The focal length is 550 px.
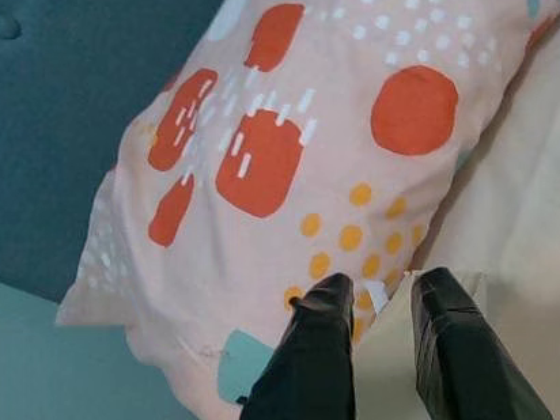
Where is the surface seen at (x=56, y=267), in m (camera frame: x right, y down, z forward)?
(-0.237, 0.061, 0.606)

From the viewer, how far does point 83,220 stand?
60.8 cm

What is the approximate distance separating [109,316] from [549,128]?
0.44 metres

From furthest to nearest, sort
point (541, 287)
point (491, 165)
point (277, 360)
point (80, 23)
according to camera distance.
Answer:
point (80, 23)
point (491, 165)
point (541, 287)
point (277, 360)

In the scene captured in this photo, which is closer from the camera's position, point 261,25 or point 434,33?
point 434,33

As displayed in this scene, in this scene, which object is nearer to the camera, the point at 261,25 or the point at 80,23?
the point at 261,25

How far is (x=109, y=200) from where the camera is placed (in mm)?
496

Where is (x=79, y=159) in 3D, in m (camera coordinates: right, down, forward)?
(-0.208, -0.052, 0.595)

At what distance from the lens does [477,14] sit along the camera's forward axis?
1.099ft

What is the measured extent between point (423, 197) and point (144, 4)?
1.312ft

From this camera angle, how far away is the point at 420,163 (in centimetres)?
33.9

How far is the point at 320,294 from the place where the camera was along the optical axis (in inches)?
3.69

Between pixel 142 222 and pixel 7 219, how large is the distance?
8.63 inches

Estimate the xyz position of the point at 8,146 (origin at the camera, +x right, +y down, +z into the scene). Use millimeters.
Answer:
(-264, -62, 566)

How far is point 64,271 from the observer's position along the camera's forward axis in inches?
24.02

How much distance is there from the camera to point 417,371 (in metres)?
0.09

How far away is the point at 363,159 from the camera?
13.37 inches

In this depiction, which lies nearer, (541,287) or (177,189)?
(541,287)

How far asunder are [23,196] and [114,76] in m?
0.15

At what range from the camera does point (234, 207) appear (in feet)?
1.21

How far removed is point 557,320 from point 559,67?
18.4 centimetres

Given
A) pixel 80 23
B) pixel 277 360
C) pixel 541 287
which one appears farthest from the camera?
pixel 80 23

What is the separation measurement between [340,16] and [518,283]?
0.20 metres
